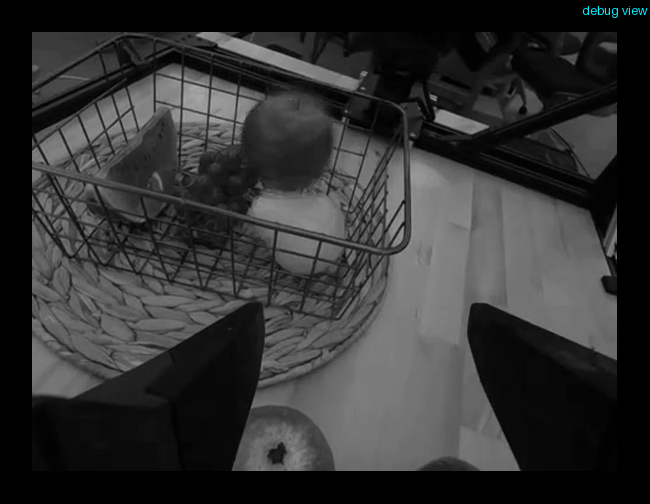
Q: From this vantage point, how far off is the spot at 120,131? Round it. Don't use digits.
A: fifty centimetres
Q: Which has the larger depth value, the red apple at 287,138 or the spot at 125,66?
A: the spot at 125,66
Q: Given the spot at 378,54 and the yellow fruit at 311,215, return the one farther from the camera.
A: the spot at 378,54
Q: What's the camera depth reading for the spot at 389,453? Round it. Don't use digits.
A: thirty centimetres
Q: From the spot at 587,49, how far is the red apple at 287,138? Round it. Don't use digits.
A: two hundred ninety-two centimetres
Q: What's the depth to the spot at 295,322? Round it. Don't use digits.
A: thirty-five centimetres
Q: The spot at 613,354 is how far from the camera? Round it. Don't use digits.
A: forty-two centimetres
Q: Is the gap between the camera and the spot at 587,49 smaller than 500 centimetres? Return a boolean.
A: true
